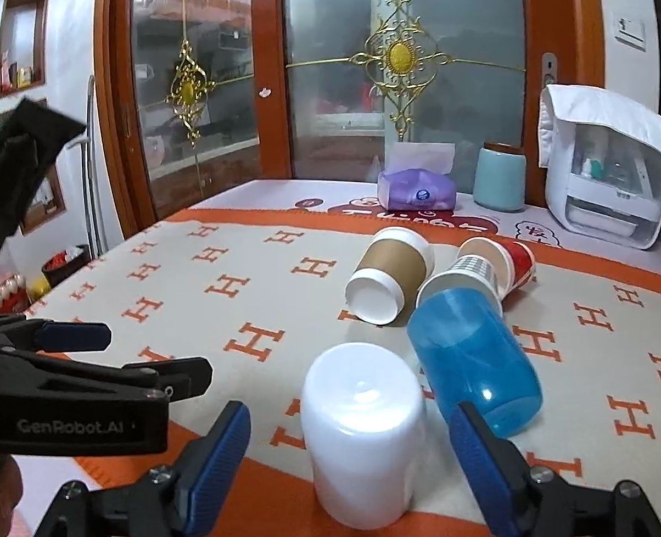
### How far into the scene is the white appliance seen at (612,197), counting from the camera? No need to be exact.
About 45 centimetres.

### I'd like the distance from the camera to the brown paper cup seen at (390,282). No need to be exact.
The brown paper cup seen at (390,282) sits about 29 centimetres away.

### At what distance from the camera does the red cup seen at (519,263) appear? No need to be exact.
That's 31 centimetres.

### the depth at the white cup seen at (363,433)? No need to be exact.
It's 11 centimetres away.

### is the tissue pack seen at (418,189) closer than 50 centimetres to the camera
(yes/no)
No.

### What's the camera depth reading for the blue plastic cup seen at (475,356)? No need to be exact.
19 centimetres or so.

